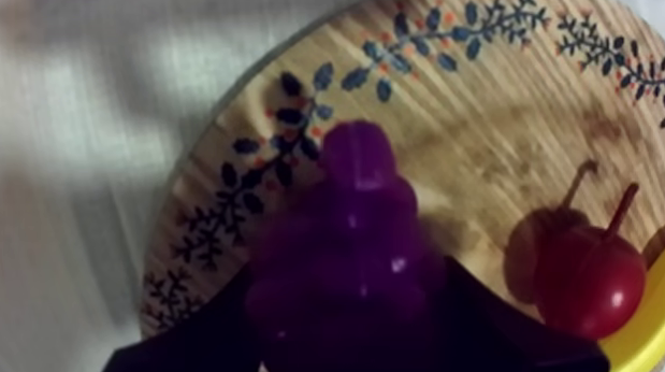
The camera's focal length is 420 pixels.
Report the depth value at the surface at <508, 183>.
6.2 inches.
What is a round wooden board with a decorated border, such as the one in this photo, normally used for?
Serving or displaying food
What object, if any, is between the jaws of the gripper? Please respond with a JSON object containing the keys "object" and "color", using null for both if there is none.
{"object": "bunch of grapes", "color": "purple"}
Along the viewing direction, how far away is the small red fruit located at <589, 281>?
5.1 inches.
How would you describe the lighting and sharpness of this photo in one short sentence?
The photo is dimly lit and somewhat blurry.
Estimate the camera's range to the surface at <333, 106>.
5.2 inches.
